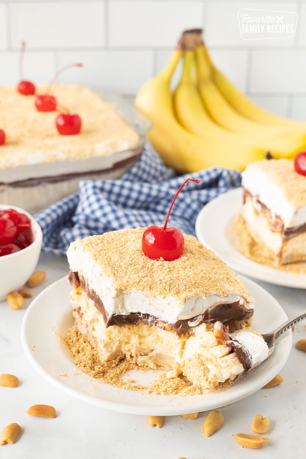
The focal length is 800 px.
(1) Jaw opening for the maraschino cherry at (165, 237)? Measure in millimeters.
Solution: 24 millimeters
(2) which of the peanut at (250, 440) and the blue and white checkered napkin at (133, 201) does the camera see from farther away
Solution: The blue and white checkered napkin
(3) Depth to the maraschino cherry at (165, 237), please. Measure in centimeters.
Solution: 45.0 centimeters
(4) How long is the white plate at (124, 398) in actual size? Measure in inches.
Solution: 5.4 inches
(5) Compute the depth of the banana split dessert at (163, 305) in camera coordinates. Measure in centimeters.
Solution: 43.4 centimeters
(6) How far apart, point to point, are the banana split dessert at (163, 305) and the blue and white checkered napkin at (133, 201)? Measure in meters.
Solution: 0.206 meters
